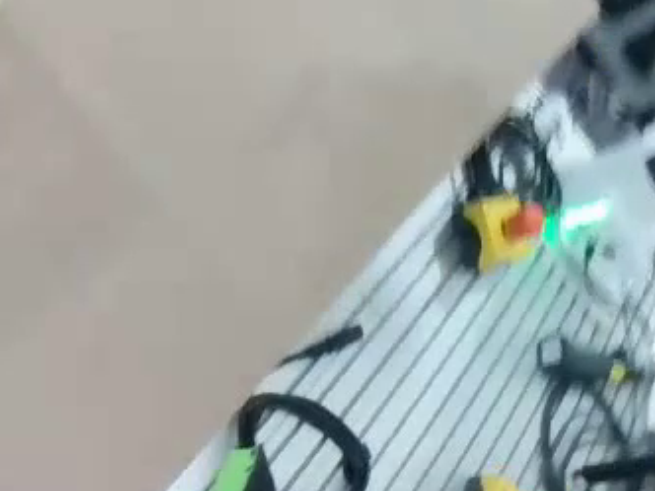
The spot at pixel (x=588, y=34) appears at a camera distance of 2.637 meters.
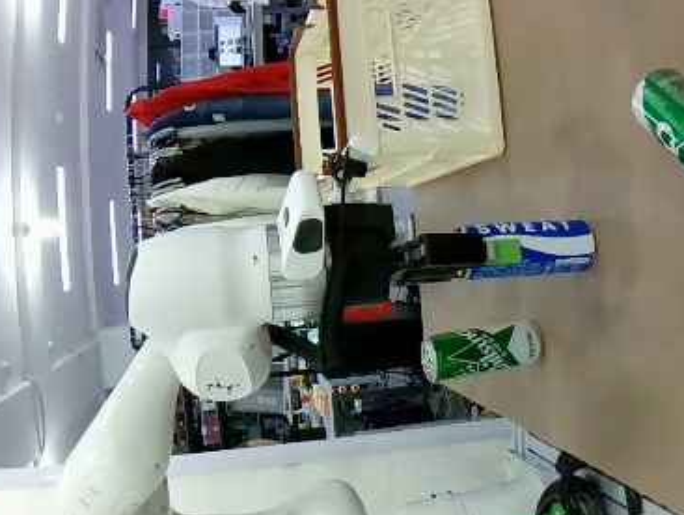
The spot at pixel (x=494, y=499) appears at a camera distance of 0.988 meters.
